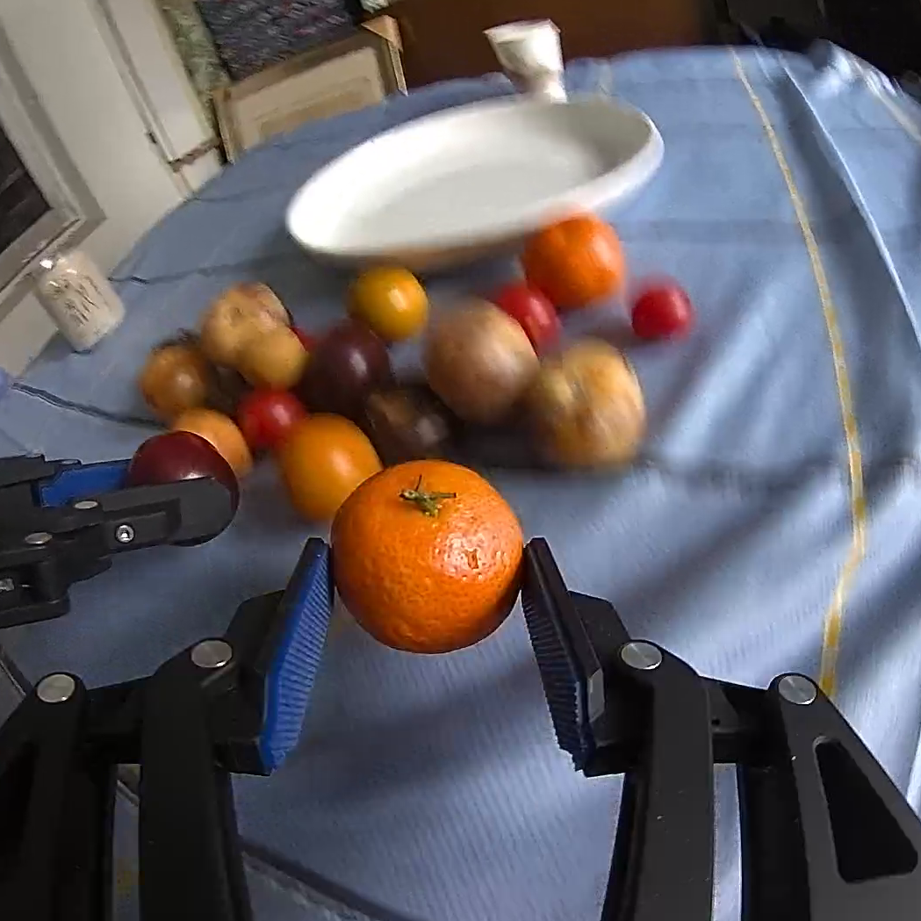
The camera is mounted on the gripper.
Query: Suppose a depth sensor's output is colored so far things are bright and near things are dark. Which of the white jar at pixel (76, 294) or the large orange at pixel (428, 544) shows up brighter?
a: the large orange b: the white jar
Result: b
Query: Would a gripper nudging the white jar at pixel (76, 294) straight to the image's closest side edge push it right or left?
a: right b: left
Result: b
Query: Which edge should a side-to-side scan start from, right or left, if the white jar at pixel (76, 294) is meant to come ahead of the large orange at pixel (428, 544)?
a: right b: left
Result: b
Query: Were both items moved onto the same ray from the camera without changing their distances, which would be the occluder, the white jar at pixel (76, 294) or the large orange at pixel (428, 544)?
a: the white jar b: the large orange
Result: b
